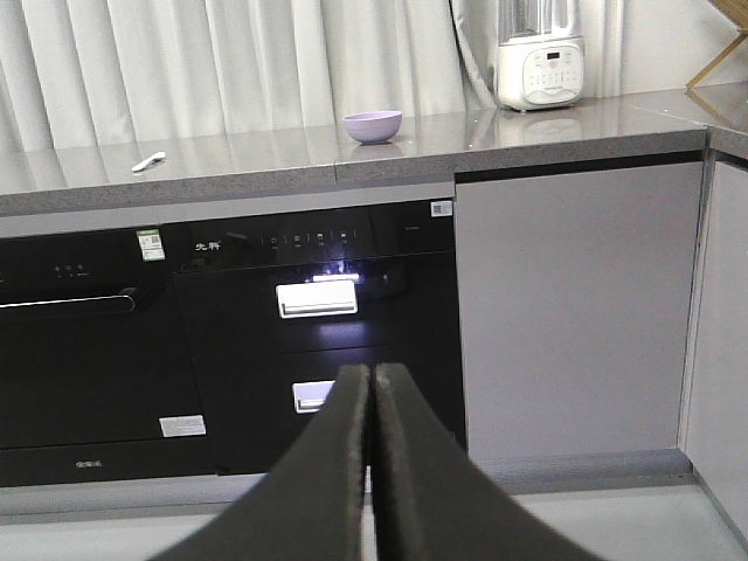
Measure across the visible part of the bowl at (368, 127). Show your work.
Real size ≈ 12.0 cm
Opposite edges: (345, 127), (399, 127)
Size in pixels = 399 − 345 = 54 px
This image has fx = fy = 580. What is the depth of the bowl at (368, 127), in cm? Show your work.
Distance from the camera = focal length × real size ÷ size in pixels = 580 × 12.0 ÷ 54 = 128.9 cm
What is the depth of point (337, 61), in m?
1.627
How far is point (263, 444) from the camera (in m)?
1.364
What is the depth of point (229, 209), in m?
1.159
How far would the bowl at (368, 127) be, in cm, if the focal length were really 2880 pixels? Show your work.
Distance from the camera = focal length × real size ÷ size in pixels = 2880 × 12.0 ÷ 54 = 640.0 cm
